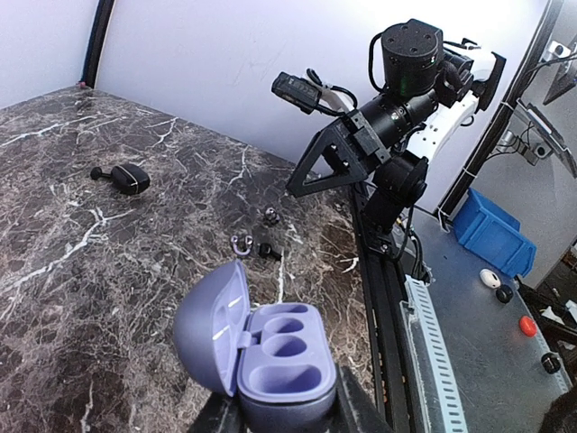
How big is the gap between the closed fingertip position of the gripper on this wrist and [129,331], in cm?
19.0

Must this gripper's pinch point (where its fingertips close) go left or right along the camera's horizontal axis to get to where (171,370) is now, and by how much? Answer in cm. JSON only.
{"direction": "left", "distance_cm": 8.9}

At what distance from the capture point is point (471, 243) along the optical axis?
0.662 m

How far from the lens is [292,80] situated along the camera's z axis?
1.000 ft

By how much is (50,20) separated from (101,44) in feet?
0.646

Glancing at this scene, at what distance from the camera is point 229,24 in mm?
597

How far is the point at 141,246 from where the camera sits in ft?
1.008

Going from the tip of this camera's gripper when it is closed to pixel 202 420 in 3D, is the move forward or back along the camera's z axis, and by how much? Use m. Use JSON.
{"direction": "back", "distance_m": 0.031}

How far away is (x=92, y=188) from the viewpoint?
344 millimetres

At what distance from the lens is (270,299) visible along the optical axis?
1.061ft

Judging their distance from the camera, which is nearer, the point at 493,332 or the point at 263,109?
the point at 493,332

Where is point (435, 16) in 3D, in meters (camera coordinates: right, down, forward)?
(0.340, -0.443, 0.525)

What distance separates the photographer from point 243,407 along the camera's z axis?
6.9 cm

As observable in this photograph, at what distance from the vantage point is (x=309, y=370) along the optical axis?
7.7 centimetres

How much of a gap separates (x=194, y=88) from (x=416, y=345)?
692 millimetres

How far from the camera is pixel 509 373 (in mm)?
345

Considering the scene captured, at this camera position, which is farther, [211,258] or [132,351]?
[211,258]

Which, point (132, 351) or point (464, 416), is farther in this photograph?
point (464, 416)

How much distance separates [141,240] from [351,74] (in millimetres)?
553

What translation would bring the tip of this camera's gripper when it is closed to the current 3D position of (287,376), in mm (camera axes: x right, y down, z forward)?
(-1, -11, -16)

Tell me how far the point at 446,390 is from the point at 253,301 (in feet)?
0.825

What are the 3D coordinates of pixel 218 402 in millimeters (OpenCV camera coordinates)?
(-16, 48, 70)

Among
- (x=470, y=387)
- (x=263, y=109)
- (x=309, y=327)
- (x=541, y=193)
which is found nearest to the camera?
(x=309, y=327)

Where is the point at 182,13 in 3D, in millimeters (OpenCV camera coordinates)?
(-229, -475, 589)

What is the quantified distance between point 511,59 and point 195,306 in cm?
83.6

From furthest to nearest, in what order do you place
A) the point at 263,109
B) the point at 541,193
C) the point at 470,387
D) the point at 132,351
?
the point at 541,193, the point at 263,109, the point at 470,387, the point at 132,351

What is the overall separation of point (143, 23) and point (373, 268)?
2.444 ft
